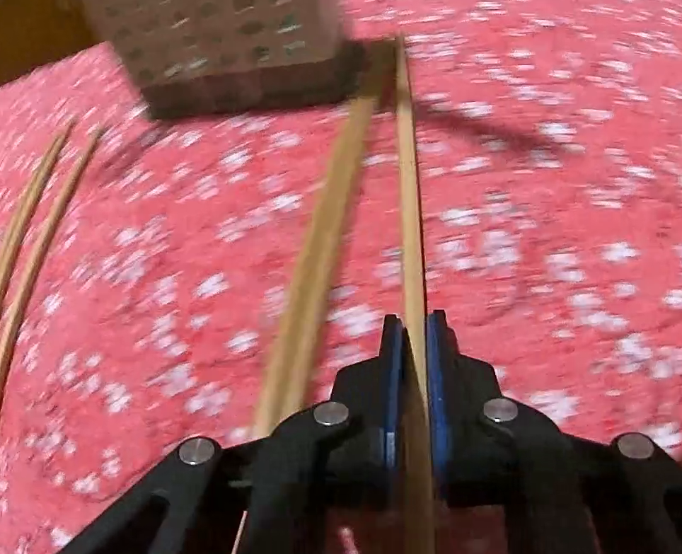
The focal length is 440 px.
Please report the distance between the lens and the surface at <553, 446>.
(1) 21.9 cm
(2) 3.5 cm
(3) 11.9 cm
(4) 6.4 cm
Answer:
4
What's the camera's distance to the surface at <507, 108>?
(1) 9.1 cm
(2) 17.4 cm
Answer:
2
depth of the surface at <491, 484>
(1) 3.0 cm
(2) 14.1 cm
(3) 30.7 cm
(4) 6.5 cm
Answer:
4
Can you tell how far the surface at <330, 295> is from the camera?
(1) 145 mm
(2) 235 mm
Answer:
1
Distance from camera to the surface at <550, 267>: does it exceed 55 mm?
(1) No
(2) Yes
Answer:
2
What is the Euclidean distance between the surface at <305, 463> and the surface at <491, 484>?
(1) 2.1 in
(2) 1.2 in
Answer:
2
